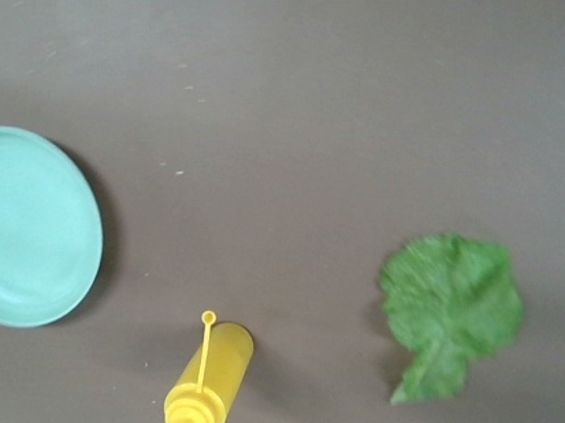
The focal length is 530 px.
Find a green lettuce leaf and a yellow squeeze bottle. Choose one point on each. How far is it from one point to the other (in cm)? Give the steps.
Green lettuce leaf: pixel (452, 305), depth ~ 46.4 cm
Yellow squeeze bottle: pixel (199, 401), depth ~ 38.2 cm
Offset across the image ~ 22.5 cm
Depth offset = 46.4 - 38.2 = 8.2 cm
Straight-line distance = sqrt(offset across the image**2 + depth offset**2) = sqrt(22.5**2 + 8.2**2) = 23.9 cm
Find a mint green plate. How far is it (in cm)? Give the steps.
Position in the image: (10, 216)
Edges: (11, 127), (11, 326)
Span in the image = 326 - 127 = 199 px
True span ~ 20.1 cm
Distance = focal length * true span / span in the image = 530 * 20.1 / 199 = 53.5 cm
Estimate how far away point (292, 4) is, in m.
0.445
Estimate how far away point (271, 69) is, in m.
0.461
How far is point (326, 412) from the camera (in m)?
0.525
